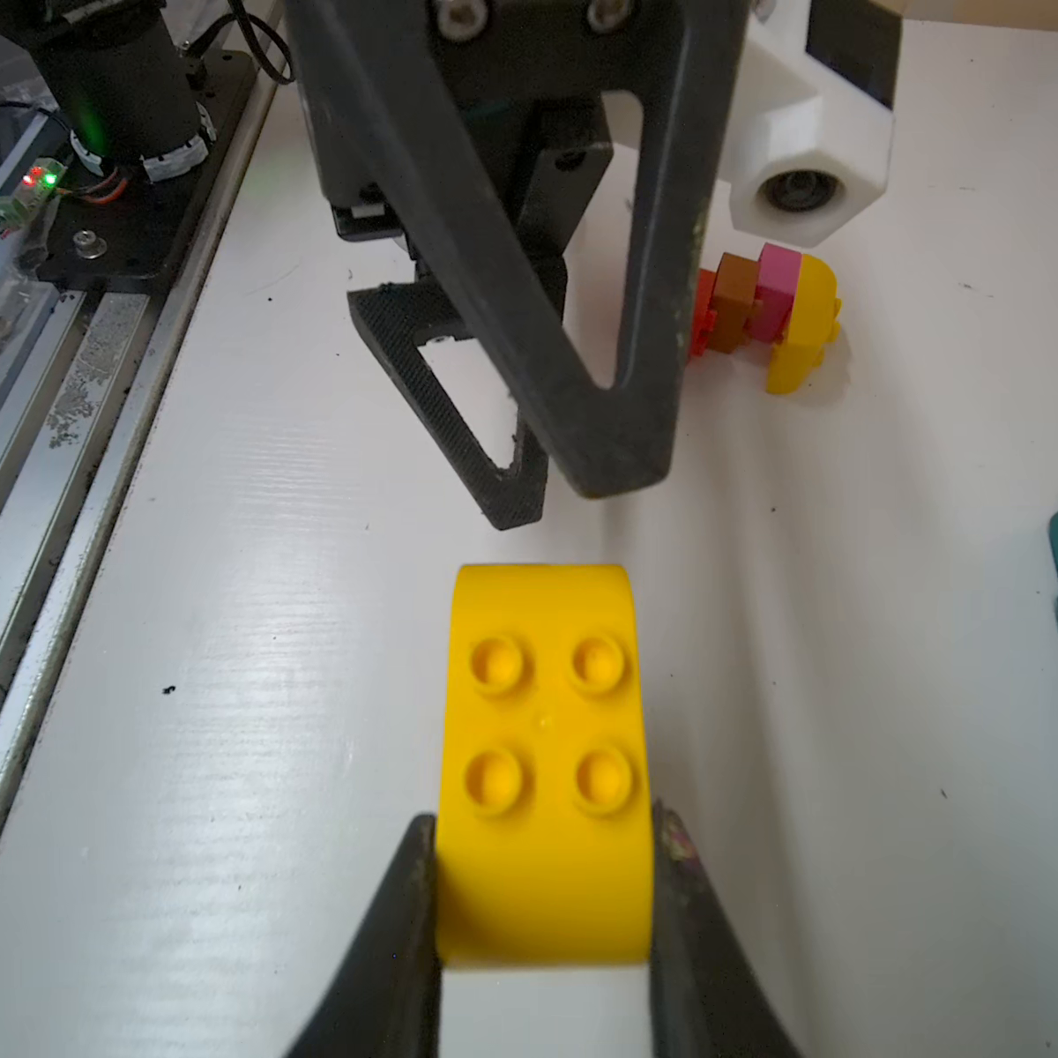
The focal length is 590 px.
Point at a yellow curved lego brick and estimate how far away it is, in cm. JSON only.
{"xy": [544, 817], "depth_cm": 8.7}
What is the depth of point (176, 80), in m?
0.314
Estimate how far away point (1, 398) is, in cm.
26.1
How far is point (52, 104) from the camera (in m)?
0.323
